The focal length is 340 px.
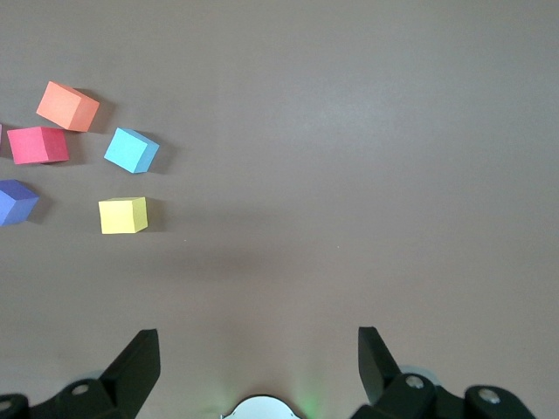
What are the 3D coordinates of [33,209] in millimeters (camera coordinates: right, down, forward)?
(-496, -2, 670)

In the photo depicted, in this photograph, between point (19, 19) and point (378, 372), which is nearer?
point (378, 372)

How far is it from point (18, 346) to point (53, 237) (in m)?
0.26

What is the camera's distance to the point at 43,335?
714 mm

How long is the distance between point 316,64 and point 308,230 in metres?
0.31

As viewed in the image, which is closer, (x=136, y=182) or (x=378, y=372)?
(x=378, y=372)

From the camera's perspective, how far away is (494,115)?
0.63 meters

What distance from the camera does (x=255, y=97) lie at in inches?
24.85

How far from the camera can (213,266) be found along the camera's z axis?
0.69 meters

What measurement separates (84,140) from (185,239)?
273 millimetres

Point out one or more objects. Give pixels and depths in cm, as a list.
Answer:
- orange block (66,105): 57.9 cm

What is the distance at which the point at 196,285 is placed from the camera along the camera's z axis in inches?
27.29

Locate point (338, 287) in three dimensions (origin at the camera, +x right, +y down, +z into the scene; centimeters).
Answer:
(11.6, 15.7, 68.9)

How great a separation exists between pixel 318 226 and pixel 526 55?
1.615 ft

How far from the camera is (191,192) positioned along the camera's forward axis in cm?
66.2

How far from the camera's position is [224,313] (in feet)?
2.30

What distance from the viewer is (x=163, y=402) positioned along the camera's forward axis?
0.74 metres

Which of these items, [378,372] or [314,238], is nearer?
[378,372]
